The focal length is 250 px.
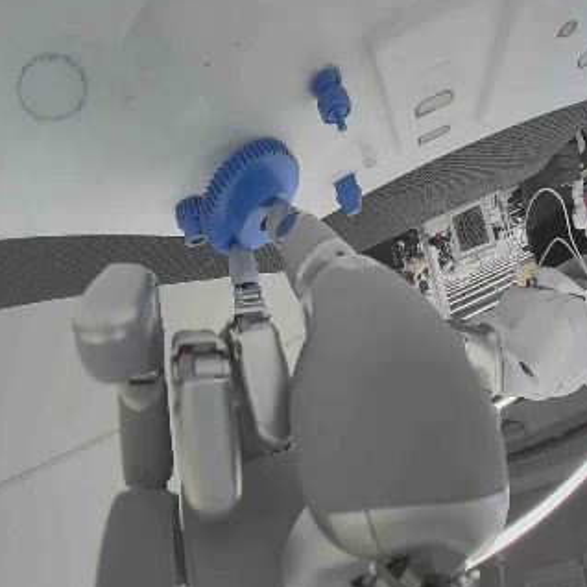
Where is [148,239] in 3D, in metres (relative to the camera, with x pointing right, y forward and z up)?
(-0.121, 0.188, 0.037)

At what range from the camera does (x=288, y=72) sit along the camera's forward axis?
0.292ft

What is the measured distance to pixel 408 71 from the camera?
0.10 meters

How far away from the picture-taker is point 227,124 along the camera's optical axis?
0.349 ft

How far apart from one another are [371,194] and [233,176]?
19.6 cm

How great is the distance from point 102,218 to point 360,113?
0.16 meters

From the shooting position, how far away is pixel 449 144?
183mm

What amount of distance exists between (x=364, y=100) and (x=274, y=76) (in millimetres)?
55

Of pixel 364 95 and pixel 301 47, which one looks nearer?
pixel 301 47

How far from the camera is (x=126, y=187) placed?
0.11m

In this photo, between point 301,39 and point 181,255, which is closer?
point 301,39

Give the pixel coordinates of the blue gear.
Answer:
(251, 192)

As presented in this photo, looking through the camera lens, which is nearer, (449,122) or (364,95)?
(364,95)

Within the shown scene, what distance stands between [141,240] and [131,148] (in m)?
0.11

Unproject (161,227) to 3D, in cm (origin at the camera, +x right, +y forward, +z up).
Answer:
(-10.0, 17.4, 4.0)

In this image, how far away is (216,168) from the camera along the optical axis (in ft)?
0.44

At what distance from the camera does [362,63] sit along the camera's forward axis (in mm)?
92

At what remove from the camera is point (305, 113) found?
0.383ft
